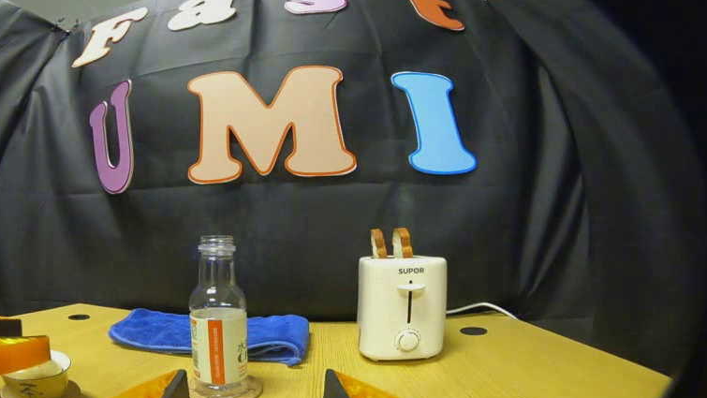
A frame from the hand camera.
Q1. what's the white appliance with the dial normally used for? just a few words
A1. toasting bread

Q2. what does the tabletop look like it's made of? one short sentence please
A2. it looks like it's made of wood or has a wood-look finish.

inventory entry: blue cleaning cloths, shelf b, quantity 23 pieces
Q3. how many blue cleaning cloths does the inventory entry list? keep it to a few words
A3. 23 pieces

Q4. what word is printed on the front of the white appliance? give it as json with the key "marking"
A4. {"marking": "SUPOR"}

Q5. What's the distance from my viewpoint to the surface at (415, 394)? Reply in plain English.
A5. The camera is separated from the surface at (415, 394) by 25.9 cm.

Q6. i need the depth for the spot seen at (36, 381)
Reply in plain English.
A6. The spot seen at (36, 381) sits 8.8 cm from the camera.

